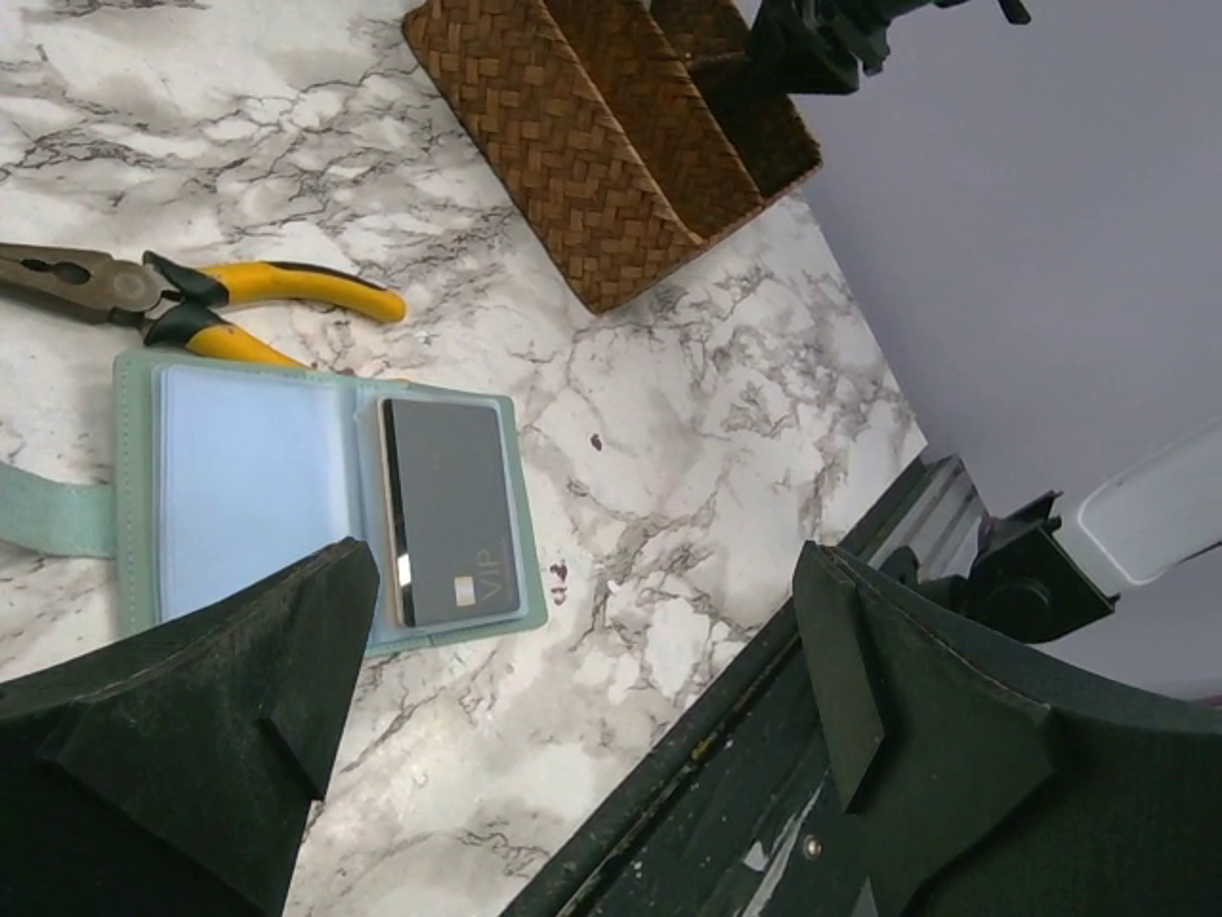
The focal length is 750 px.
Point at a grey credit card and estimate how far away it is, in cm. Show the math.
Position in the image: (451, 520)
Edges: (438, 404), (463, 622)
Span in pixels = sqrt((463 - 438)^2 + (622 - 404)^2) = 219 px
Real span ≈ 8.6 cm
Depth = focal length * real span / span in pixels = 750 * 8.6 / 219 = 29.5 cm
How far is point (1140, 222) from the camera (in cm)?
62.0
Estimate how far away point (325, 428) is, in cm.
26.4
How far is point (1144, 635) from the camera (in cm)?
70.6
